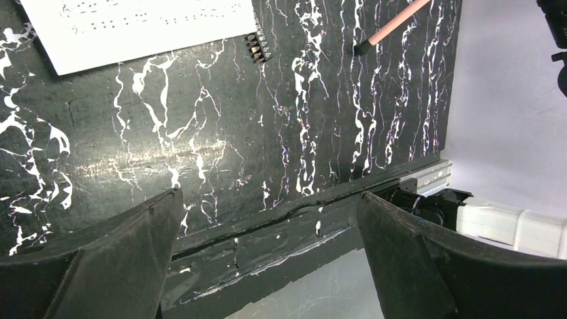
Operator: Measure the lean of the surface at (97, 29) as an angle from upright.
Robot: 80°
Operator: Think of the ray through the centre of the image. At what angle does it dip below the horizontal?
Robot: 48°
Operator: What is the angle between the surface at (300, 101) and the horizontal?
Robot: 0°
